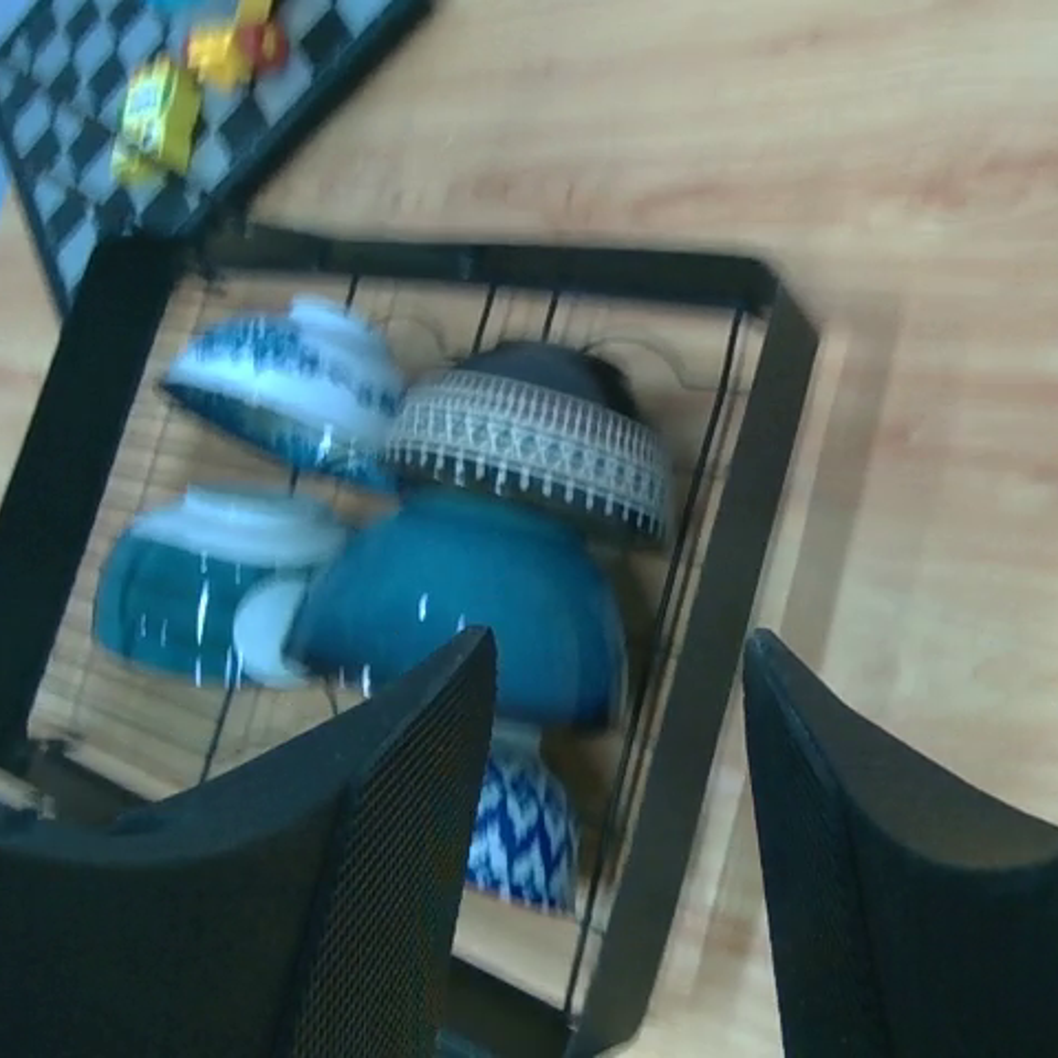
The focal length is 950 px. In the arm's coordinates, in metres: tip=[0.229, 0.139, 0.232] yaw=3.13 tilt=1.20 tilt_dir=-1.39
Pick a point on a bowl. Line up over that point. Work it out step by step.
Bowl: pixel (289, 380)
Going straight down, the gripper lands at: (907, 734)
Gap right in the image ≈ -0.203 m
Gap up in the image ≈ 0.132 m
Image right, in the arm's axes = (cos(yaw), sin(yaw)) = (cos(3.13), sin(3.13)) = (-1.000, 0.012)
Image up, in the arm's axes = (-sin(yaw), cos(yaw)) = (-0.012, -1.000)
Move = gap right * image right + gap up * image up = -0.203 * (-1.000, 0.012) + 0.132 * (-0.012, -1.000) = (0.201, -0.134) m
New position = tip + move = (0.229, 0.139) + (0.201, -0.134) = (0.430, 0.005) m
Distance to move = sqrt(0.201^2 + (-0.134)^2) = 0.242 m
Lined up to begin with (within 0.02 m)? 0.242 >= 0.02, so no
